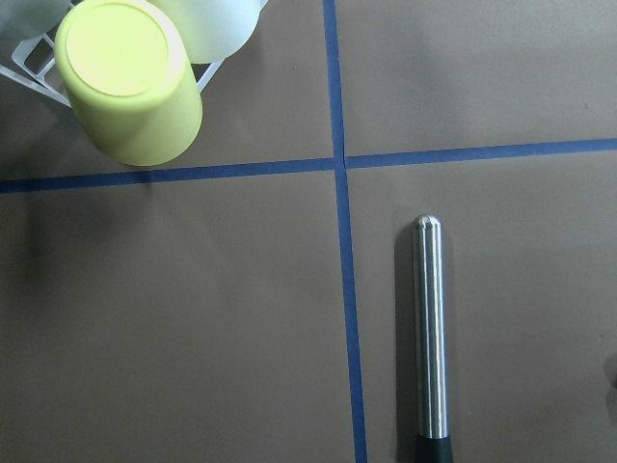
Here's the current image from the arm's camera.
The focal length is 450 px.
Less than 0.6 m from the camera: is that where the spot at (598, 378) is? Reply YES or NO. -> YES
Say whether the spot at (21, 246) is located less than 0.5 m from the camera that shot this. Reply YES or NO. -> YES
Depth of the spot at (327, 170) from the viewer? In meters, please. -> 0.361
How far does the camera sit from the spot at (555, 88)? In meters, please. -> 0.363
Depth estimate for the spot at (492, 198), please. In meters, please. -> 0.364
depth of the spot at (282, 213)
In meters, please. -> 0.361
